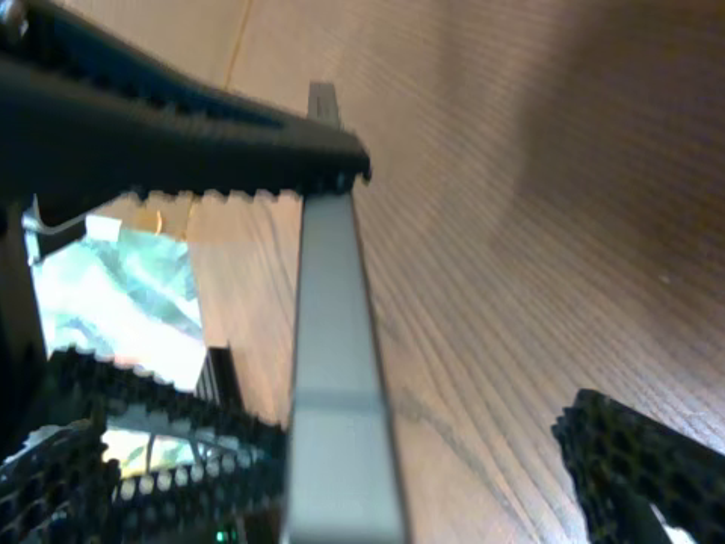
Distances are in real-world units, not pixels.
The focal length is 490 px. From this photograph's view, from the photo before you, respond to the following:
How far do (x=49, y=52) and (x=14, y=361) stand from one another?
73mm

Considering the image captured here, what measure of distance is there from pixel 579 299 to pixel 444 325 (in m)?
0.069

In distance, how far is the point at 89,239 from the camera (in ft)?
2.572

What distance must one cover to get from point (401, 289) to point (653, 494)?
0.198m

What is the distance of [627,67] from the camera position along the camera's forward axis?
0.575ft

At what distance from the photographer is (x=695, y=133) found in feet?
0.506

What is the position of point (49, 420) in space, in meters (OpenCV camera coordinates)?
(-0.080, 0.038, 0.117)

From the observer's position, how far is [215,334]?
56.2cm

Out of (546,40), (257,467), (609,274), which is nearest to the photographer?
(257,467)

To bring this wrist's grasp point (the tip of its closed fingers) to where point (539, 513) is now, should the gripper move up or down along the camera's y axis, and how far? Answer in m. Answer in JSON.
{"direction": "down", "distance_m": 0.050}

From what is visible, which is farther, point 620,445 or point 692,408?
point 692,408

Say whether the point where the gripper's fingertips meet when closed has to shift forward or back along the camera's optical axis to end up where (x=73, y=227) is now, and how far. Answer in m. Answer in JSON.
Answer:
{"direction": "forward", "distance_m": 0.054}

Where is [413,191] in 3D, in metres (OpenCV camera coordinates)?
(0.027, -0.044, 0.271)

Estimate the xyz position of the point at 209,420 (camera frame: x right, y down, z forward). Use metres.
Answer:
(-0.040, 0.039, 0.125)

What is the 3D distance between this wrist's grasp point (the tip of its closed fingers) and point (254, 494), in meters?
0.030

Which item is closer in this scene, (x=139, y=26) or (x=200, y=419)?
(x=200, y=419)

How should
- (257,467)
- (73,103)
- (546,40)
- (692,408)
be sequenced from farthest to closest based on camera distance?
(546,40) → (692,408) → (257,467) → (73,103)

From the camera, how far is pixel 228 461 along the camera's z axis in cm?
11.7

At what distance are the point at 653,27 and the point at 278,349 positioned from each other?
0.312 m

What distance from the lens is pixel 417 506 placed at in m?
0.231

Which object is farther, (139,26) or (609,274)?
(139,26)

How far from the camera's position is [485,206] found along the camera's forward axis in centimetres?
22.2

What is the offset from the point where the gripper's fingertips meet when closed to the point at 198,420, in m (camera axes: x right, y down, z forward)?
(-0.034, 0.005, 0.030)

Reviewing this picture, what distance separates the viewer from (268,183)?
0.068 meters

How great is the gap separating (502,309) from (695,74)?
0.327ft

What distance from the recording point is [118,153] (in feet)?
0.176

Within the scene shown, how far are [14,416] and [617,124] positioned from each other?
0.666 feet
